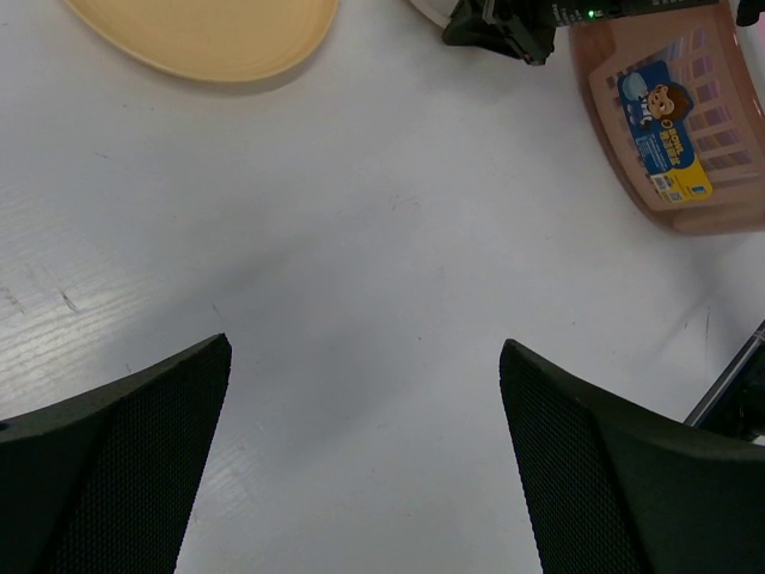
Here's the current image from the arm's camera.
How far must the jaws travel forward to reach the level of the orange-yellow plate seen at (209, 30)?
A) 92.8 cm
B) 48.8 cm
C) 25.7 cm

C

From the wrist camera, does the blue sticker seen at (663, 126) show up left or right of the gripper?
A) left
B) right

B

Which direction, left or right, aligns the end effector with the orange-yellow plate seen at (209, 30)?
A) left
B) right

A

Estimate the distance from the camera to the blue sticker seen at (663, 126).
A) 43.6 cm
B) 68.5 cm

A

